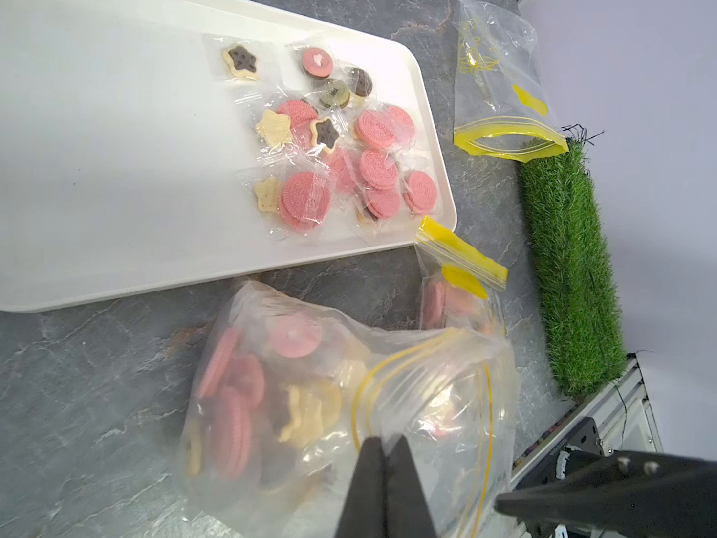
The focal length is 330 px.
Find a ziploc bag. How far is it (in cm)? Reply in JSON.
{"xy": [505, 123], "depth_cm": 42.6}
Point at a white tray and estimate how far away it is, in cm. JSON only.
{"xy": [91, 144], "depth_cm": 22.6}
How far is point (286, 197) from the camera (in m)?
0.283
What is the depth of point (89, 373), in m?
0.209
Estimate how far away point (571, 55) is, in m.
0.620
